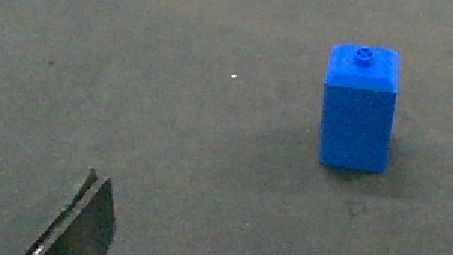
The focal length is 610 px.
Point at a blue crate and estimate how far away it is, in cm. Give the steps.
Pixel: (363, 72)
Endpoints: (353, 168), (364, 47)
Size in pixels = √((364 - 353)² + (168 - 47)²) = 121 px
Actual size ≈ 8.0 cm
Depth = focal length · actual size / size in pixels = 610 · 8.0 / 121 = 40.3 cm
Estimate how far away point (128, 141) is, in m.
0.414
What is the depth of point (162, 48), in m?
0.519
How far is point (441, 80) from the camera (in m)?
0.495
